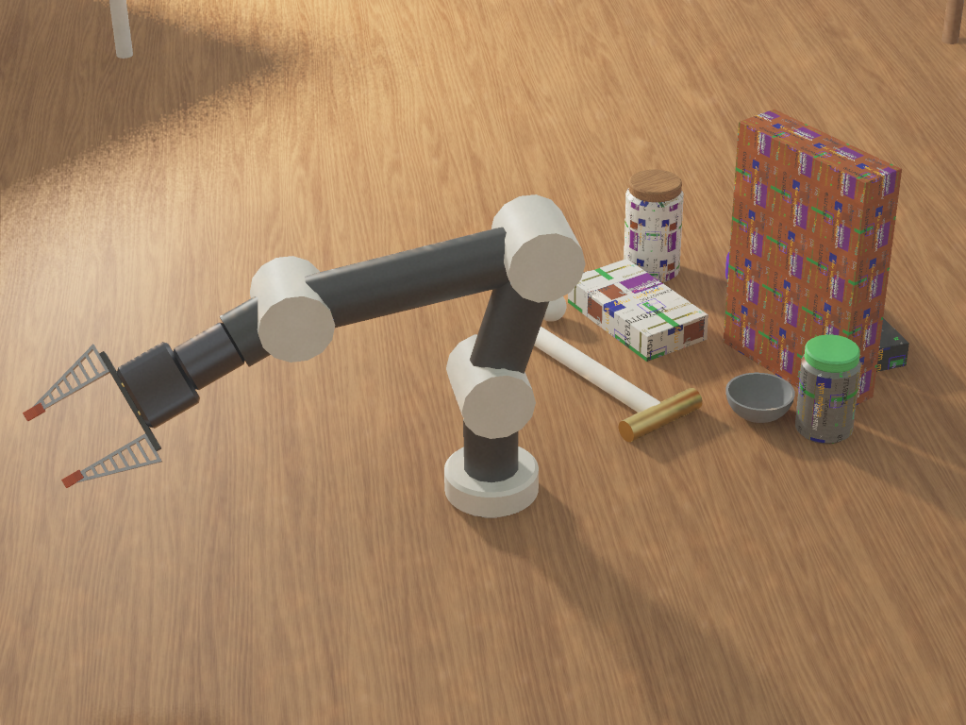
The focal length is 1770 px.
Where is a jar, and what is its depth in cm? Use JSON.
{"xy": [827, 389], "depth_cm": 201.0}
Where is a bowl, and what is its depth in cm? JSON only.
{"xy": [759, 396], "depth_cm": 212.8}
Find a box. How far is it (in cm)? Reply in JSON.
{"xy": [807, 245], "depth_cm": 205.4}
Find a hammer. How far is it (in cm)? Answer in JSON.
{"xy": [622, 390], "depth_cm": 211.9}
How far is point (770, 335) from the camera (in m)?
2.17
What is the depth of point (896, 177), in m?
1.97
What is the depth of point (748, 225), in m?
2.13
